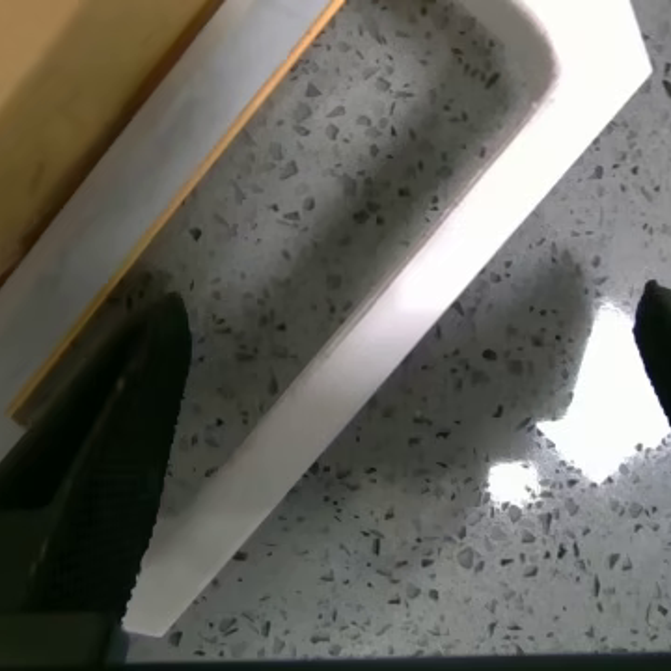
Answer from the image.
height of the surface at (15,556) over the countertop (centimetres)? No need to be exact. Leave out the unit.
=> 8
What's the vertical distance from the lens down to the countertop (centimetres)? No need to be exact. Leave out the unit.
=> 14
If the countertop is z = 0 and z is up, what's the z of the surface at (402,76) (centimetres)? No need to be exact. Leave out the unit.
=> 0
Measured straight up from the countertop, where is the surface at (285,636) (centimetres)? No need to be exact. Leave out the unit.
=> 0
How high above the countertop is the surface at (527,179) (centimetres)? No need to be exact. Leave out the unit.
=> 4
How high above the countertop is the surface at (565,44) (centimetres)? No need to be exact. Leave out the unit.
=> 4
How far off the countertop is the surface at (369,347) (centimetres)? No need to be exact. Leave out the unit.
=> 4
